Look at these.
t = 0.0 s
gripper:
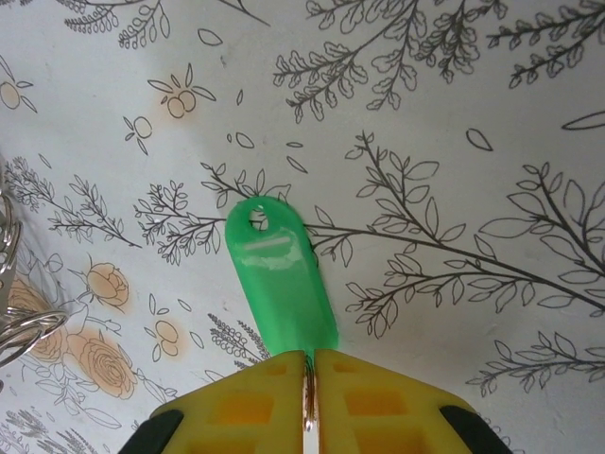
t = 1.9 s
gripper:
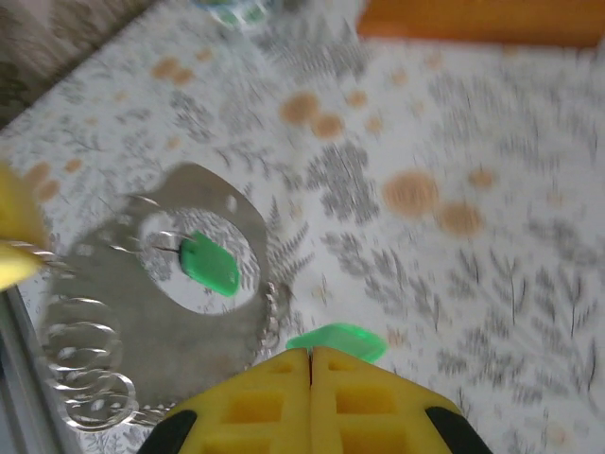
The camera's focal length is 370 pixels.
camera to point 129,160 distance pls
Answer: The estimated depth of point 129,160 from the camera is 40.2 centimeters.
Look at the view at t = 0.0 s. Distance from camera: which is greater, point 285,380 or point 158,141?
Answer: As for point 285,380 and point 158,141, the farther away is point 158,141.
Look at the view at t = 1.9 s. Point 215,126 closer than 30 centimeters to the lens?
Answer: No.
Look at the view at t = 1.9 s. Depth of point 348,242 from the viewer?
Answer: The camera sees point 348,242 at a depth of 28.4 centimeters.
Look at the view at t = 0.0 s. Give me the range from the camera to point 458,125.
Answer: In camera coordinates, point 458,125 has a depth of 6.9 centimeters.
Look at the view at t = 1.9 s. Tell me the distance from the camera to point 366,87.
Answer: The distance between the lens and point 366,87 is 35.0 centimeters.
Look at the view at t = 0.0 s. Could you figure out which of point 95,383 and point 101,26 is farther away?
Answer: Depth comparison of point 95,383 and point 101,26: the farther is point 95,383.
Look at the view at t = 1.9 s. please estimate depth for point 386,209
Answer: The image puts point 386,209 at a depth of 28.7 centimeters.
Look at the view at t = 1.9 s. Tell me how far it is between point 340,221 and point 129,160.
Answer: Measured in 3D, the distance from point 340,221 to point 129,160 is 25.5 centimeters.
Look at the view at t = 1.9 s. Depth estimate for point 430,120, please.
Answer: Measured from the camera, point 430,120 is 31.2 centimeters away.
